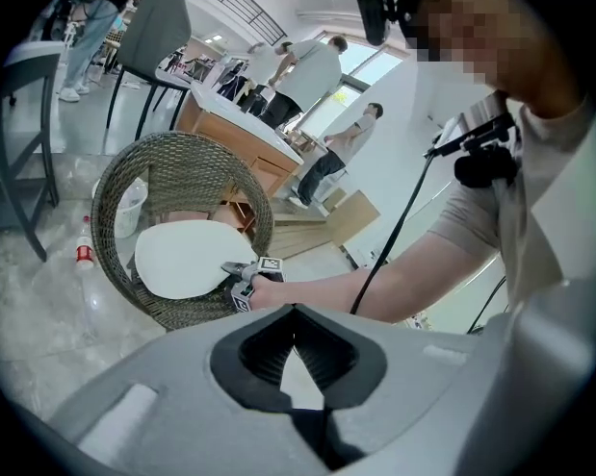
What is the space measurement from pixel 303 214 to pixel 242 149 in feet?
4.92

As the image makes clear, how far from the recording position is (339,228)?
273.7 centimetres

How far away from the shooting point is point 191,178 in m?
0.39

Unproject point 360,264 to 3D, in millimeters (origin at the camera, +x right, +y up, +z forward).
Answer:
(1194, -520, 2644)

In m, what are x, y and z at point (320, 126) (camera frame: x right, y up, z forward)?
(0.551, 2.752, 3.031)

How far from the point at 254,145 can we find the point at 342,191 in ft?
7.97

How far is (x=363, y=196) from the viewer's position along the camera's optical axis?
2.49 metres

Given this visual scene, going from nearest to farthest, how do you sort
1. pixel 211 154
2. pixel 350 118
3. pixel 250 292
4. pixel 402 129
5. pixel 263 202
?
pixel 250 292, pixel 211 154, pixel 263 202, pixel 402 129, pixel 350 118

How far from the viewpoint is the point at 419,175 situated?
6.577 feet

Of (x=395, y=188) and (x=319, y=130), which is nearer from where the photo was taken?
(x=395, y=188)

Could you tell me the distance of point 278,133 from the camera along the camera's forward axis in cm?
241.9

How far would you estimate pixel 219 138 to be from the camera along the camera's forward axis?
0.41m

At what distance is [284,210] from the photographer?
1.64 meters

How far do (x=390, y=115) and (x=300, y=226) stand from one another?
9.145ft

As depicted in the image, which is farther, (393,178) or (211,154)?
(393,178)

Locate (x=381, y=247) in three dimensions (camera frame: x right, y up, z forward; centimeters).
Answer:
(156.2, -18.6, 250.6)

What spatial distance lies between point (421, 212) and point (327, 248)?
185.8cm

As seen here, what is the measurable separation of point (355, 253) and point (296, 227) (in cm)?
152.3

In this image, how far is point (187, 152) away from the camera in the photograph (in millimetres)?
332

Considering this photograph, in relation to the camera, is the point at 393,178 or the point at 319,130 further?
the point at 319,130

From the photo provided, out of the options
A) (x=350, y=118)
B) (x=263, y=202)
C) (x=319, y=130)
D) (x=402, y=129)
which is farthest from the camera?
(x=319, y=130)

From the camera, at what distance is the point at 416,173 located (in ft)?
6.63

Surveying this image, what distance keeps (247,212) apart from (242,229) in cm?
14.5
